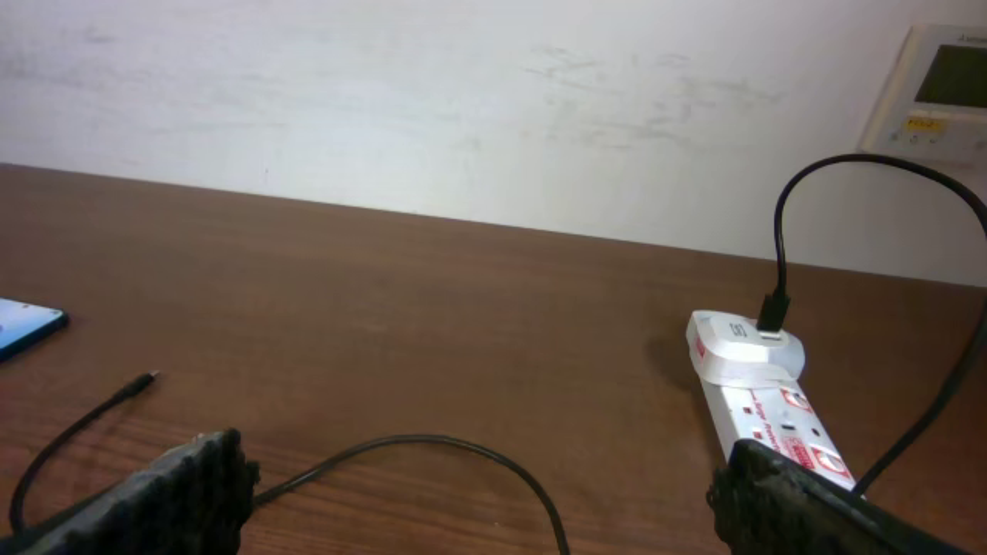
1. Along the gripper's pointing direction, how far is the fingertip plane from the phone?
~10.0 inches
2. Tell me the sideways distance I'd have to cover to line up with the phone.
Left by 13.8 inches
